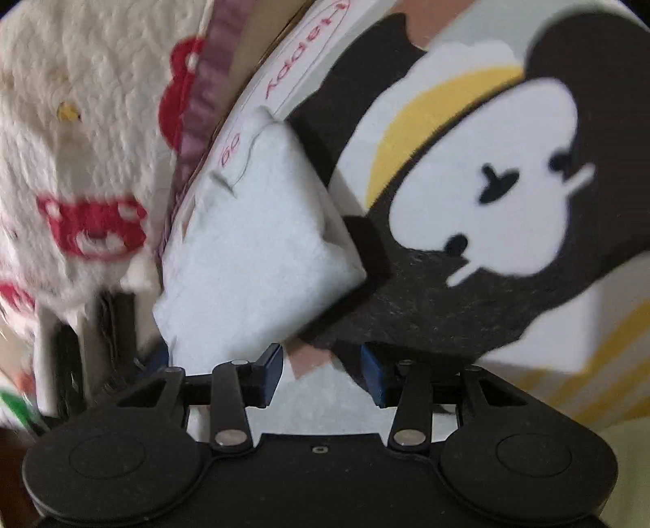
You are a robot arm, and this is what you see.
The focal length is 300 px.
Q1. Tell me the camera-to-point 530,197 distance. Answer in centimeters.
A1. 9.9 cm

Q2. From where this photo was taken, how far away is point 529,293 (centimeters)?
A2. 9.9 cm

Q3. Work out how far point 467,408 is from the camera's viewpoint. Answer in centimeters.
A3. 6.8 cm

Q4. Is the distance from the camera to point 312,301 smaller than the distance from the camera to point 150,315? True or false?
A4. true

